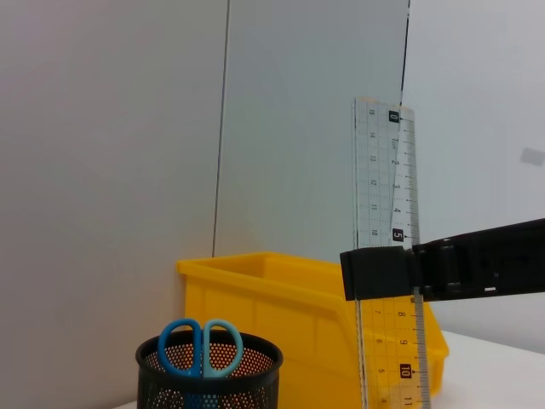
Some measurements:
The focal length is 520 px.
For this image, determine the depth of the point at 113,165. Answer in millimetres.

430 mm

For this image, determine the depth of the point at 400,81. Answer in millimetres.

837 mm

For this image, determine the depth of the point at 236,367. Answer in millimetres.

314 mm

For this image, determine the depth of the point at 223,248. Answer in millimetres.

541 mm

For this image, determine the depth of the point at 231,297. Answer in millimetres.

450 mm

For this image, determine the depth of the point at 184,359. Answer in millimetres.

325 mm

